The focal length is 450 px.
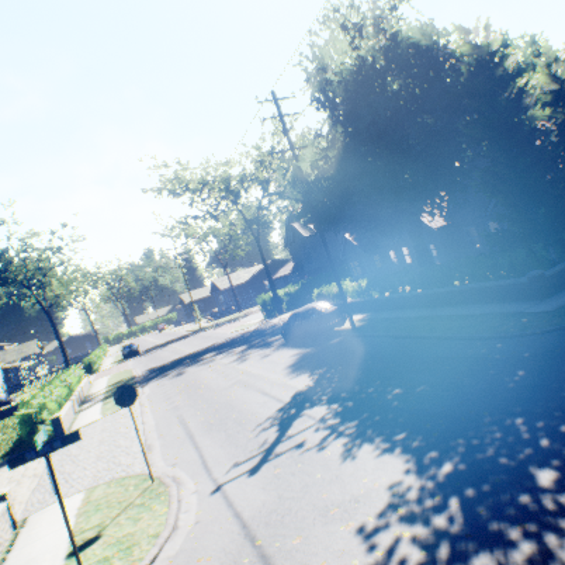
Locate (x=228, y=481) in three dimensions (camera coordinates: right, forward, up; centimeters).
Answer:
(-106, 980, -401)

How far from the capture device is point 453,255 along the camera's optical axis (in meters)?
31.3

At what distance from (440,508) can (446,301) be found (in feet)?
45.5

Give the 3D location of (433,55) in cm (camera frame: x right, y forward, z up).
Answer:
(728, 2012, 1092)

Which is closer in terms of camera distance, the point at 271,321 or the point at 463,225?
the point at 463,225

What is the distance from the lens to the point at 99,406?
2587cm

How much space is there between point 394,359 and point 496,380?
4788mm

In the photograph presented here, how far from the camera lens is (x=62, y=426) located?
2139 cm

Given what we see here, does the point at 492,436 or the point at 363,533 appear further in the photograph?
the point at 492,436

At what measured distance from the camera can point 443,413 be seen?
899cm

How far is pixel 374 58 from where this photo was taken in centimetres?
1744

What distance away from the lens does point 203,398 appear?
18.7m

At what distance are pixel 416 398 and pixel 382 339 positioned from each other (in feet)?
24.1

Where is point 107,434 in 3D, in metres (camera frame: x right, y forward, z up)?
(-6.46, 18.09, -5.59)

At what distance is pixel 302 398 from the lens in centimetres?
1361

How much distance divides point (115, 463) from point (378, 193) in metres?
14.2

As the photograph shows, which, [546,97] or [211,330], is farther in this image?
[211,330]

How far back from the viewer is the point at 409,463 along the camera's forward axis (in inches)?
302

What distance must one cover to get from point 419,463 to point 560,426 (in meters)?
2.27

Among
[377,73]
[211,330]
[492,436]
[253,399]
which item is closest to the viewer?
[492,436]

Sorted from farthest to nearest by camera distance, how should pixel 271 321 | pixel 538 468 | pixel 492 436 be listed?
pixel 271 321
pixel 492 436
pixel 538 468

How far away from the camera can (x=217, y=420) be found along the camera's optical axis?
1464 cm

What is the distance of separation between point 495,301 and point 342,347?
626 centimetres
